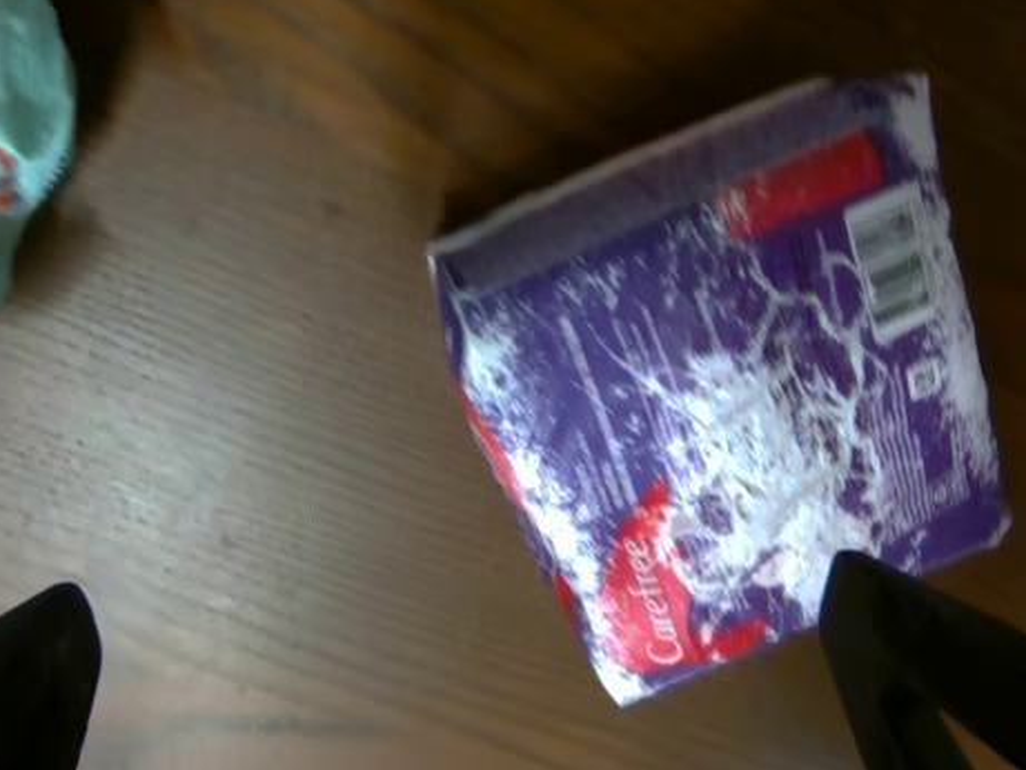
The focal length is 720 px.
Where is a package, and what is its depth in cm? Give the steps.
Location: (708, 326)
Endpoints: (500, 482), (961, 287)
Apparent size = √((961 − 500)² + (482 − 287)²) = 501 px
Physical size ≈ 11.8 cm
Depth = focal length × physical size ÷ apparent size = 720 × 11.8 ÷ 501 = 17.0 cm
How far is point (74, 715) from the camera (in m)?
0.09
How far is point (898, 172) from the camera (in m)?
0.16
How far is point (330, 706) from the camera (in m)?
0.25
